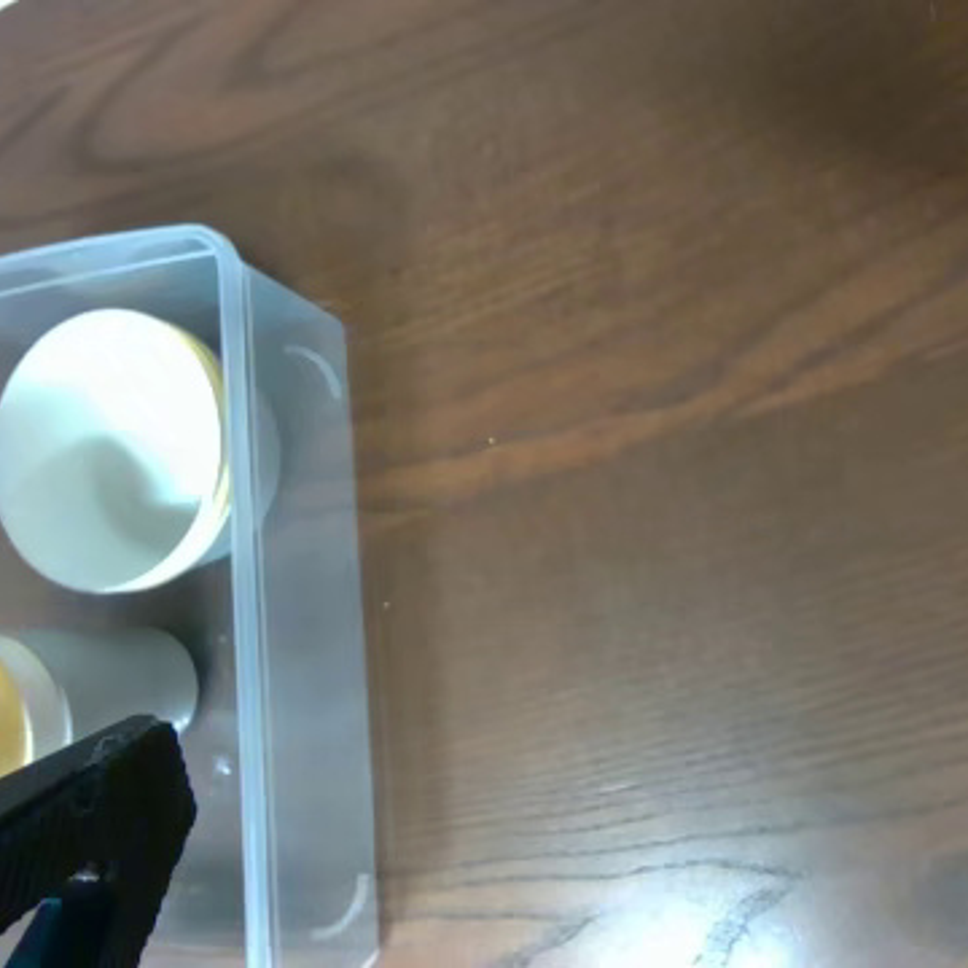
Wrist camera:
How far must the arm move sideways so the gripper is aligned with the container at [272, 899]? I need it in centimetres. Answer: left 10.9
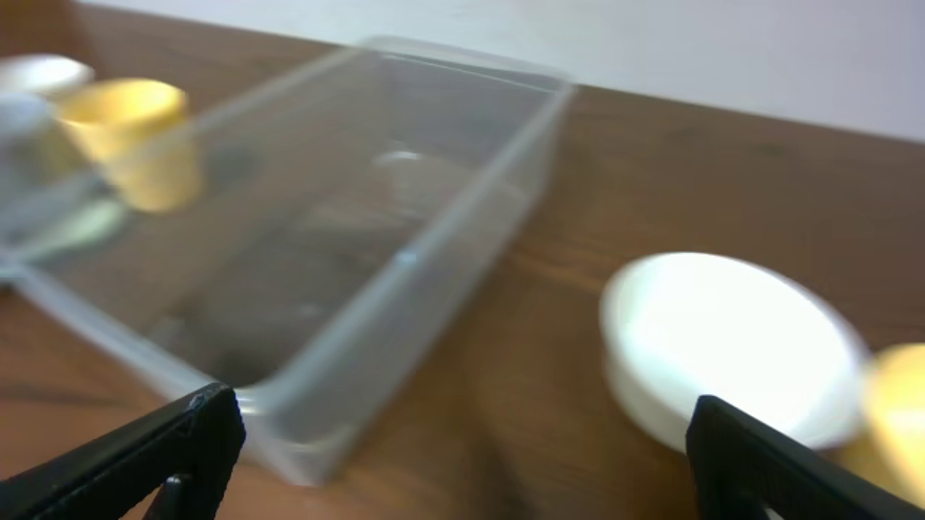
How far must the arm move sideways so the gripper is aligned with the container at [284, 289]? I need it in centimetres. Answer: left 12.0
